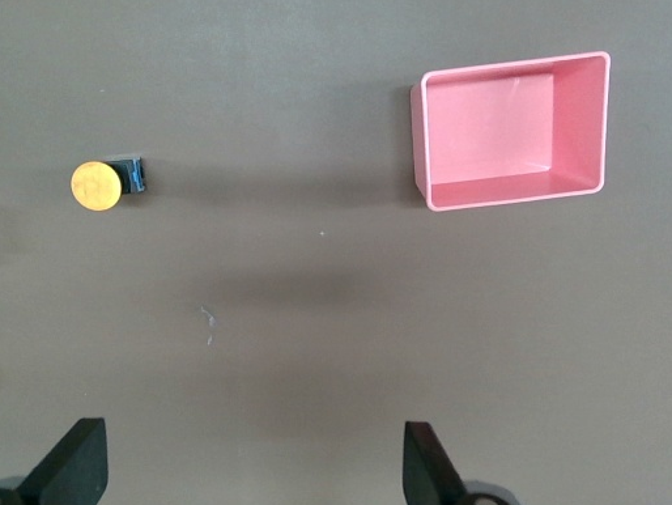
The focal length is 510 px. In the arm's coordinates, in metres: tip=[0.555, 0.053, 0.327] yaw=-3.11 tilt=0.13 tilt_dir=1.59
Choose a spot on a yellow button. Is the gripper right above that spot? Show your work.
Yellow button: pixel (97, 186)
Spot straight below the gripper: (278, 228)
Offset right in the picture ≈ -0.139 m
Offset up in the picture ≈ 0.051 m
Picture right, in the arm's axes = (cos(yaw), sin(yaw)) = (cos(-3.11), sin(-3.11)) = (-1.000, -0.032)
Picture up, in the arm's axes = (-sin(yaw), cos(yaw)) = (0.032, -1.000)
Move = offset right × picture right + offset up × picture up = -0.139 × (-1.000, -0.032) + 0.051 × (0.032, -1.000) = (0.141, -0.047) m
Target = tip + move = (0.555, 0.053) + (0.141, -0.047) = (0.696, 0.006) m
Distance to move = √(0.141² + (-0.047)²) = 0.149 m
Lined up (within 0.02 m)? 0.149 ≥ 0.02, so no
